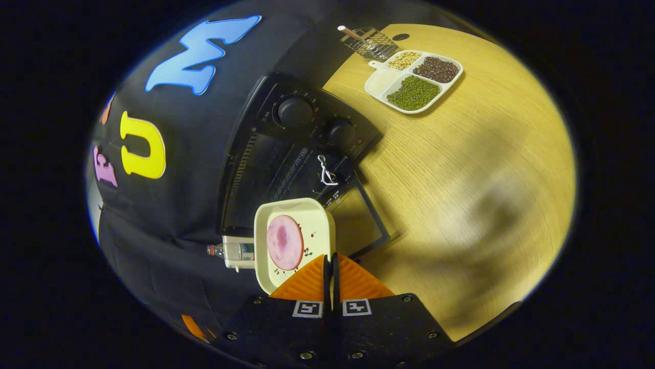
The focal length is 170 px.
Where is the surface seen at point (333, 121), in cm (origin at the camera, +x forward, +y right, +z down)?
(17.6, 0.6, -8.9)

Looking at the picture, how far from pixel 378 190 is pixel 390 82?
8.33 inches

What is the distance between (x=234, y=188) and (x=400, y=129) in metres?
0.268

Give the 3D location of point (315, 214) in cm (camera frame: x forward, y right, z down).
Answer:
(16.4, -1.3, 3.1)

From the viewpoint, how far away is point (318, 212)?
163 millimetres

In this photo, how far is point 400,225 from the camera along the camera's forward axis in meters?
0.188

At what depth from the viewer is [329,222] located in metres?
0.143

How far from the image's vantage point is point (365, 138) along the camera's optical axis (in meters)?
0.217

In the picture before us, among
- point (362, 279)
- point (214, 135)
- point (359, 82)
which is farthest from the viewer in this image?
point (214, 135)

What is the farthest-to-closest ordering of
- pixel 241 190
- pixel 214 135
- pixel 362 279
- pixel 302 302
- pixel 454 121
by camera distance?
pixel 214 135 > pixel 241 190 > pixel 454 121 > pixel 362 279 > pixel 302 302

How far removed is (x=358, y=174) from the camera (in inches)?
10.18

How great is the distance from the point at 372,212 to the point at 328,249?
0.256 feet

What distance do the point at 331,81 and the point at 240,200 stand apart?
0.443 meters

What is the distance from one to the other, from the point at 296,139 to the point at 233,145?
0.260ft

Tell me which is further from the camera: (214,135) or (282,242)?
(214,135)

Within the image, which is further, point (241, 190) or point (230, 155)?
point (241, 190)

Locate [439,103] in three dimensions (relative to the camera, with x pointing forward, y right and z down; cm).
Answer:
(15.4, 15.1, -13.0)

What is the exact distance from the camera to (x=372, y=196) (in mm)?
231

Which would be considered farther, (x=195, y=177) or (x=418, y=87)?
(x=195, y=177)

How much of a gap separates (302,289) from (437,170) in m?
0.191

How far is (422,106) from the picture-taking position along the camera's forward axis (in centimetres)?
16.6

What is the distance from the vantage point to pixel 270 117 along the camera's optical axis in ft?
0.496

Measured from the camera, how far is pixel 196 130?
40.3 cm
